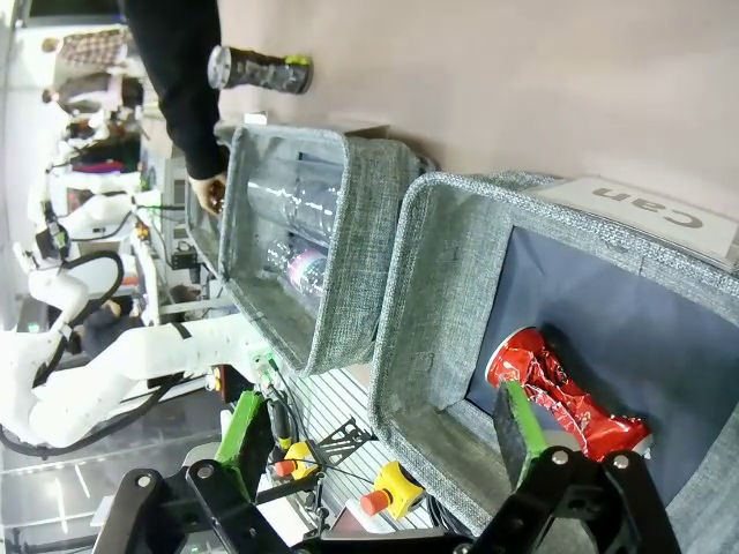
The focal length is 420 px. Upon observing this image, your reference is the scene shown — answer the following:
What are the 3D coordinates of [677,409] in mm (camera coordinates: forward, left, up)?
(210, -197, -80)

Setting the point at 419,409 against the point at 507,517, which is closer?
the point at 507,517

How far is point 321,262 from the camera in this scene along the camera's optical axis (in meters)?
0.47

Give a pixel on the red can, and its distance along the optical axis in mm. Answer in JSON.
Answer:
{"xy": [566, 394], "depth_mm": 245}

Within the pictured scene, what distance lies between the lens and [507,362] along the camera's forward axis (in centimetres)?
26.7

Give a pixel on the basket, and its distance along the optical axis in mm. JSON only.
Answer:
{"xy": [433, 300], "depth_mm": 338}

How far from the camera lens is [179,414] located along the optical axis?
3.49 m

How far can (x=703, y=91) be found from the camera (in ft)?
0.58

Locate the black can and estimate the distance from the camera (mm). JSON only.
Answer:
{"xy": [260, 69], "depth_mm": 468}

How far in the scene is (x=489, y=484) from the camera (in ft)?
0.98

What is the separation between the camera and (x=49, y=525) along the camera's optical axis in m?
2.09

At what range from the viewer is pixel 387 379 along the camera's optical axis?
340 mm

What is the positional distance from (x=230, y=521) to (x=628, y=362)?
0.26 meters

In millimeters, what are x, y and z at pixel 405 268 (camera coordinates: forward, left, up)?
(295, -25, 12)

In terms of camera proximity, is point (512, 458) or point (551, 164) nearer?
point (512, 458)

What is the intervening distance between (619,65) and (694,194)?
10.0 centimetres

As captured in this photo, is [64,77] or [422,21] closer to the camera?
[422,21]

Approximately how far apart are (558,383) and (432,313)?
0.414 ft

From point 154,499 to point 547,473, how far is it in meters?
0.09

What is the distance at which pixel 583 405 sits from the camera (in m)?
0.24
